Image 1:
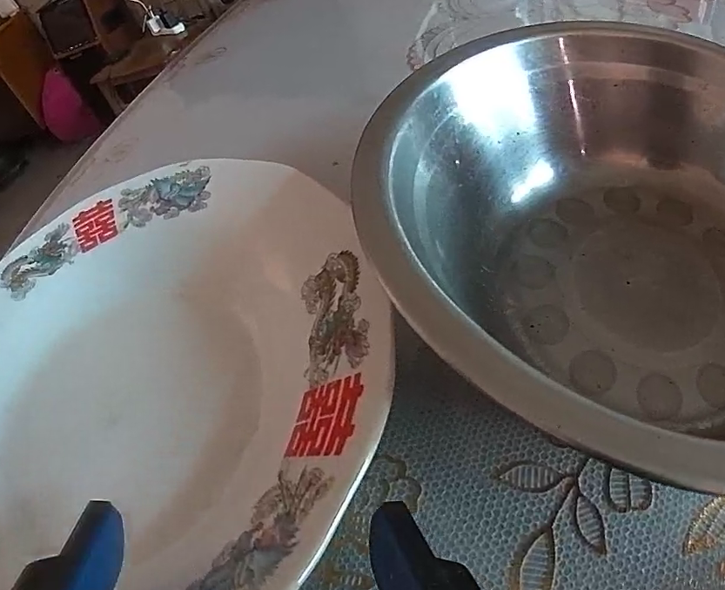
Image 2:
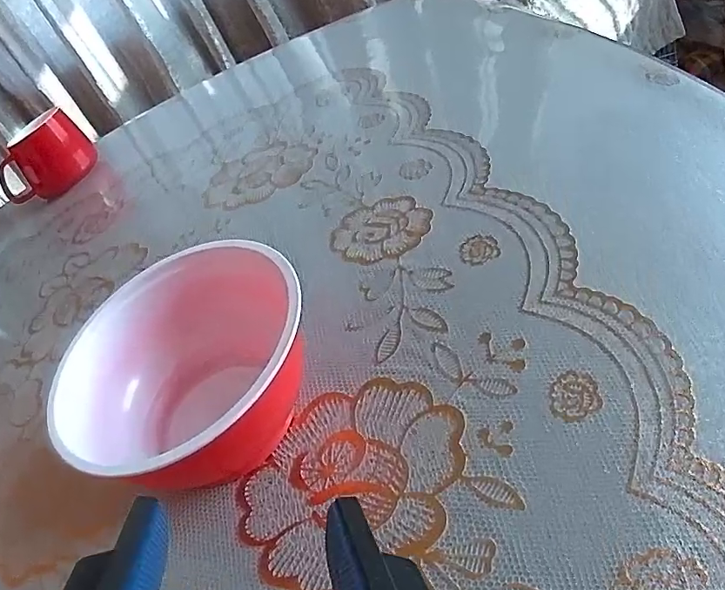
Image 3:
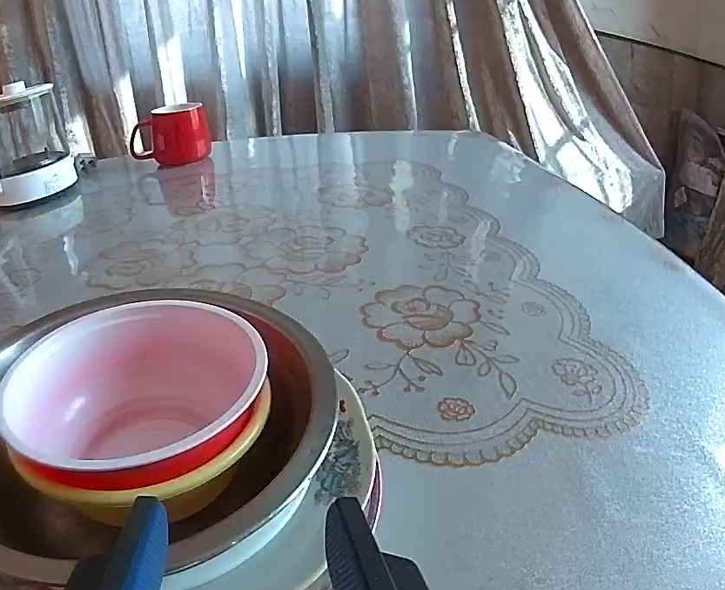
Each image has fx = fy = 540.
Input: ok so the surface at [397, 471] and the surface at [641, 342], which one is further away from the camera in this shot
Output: The surface at [641, 342] is further.
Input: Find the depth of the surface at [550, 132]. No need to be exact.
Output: Estimated at 175 centimeters.
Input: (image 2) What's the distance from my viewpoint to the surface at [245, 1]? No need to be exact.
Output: It's 147 centimeters away.
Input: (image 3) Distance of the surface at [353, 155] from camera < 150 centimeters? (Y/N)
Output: Y
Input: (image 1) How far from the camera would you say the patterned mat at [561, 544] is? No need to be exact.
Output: Its depth is about 12 centimeters.
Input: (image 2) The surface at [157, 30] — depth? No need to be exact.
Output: Its depth is about 142 centimeters.
